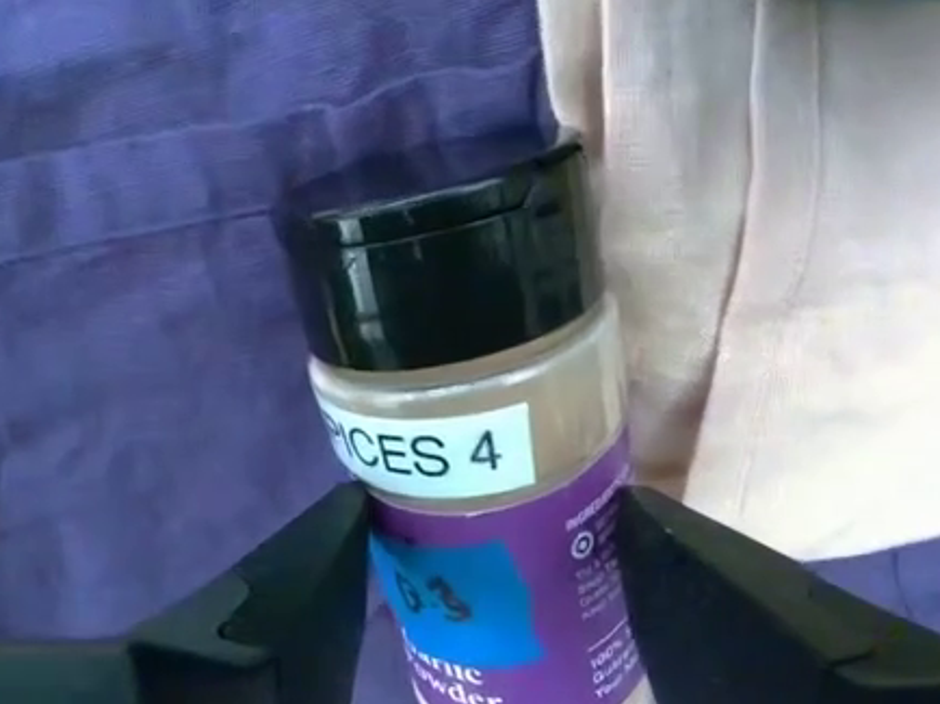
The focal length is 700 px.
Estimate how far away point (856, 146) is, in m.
0.11
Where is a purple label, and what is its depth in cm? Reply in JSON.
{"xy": [503, 575], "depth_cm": 9.7}
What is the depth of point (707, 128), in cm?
10.3
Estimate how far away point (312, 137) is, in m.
0.10
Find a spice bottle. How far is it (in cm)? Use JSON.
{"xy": [455, 302], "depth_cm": 8.4}
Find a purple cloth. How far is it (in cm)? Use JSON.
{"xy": [11, 408], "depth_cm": 11.3}
